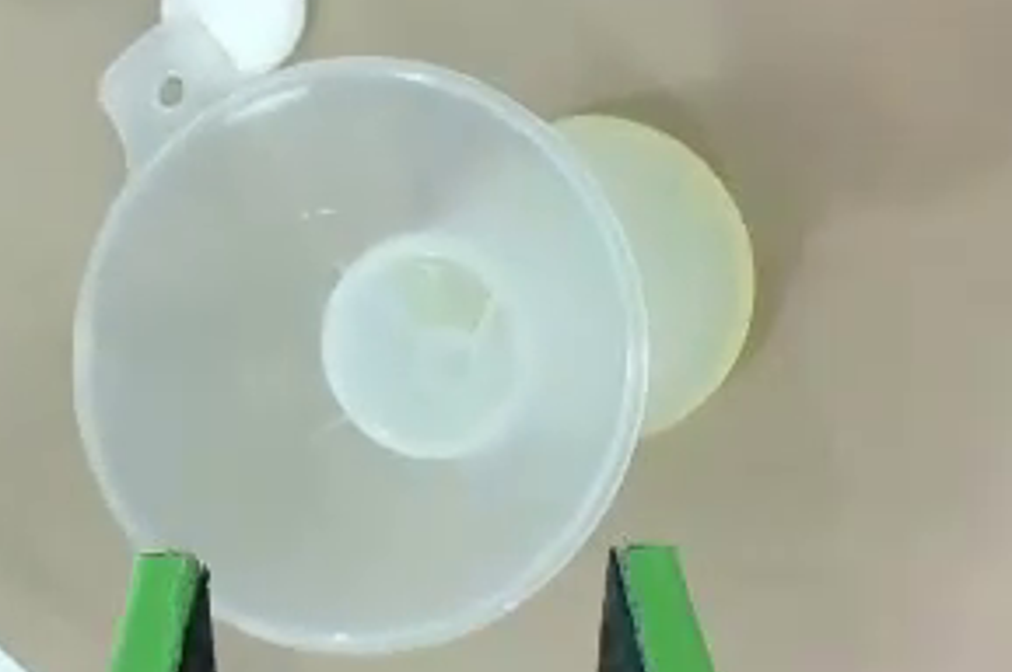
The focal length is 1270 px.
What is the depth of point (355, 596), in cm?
21.0
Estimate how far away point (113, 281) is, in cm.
22.5
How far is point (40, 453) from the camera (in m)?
0.496
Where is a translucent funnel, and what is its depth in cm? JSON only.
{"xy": [362, 306], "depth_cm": 25.9}
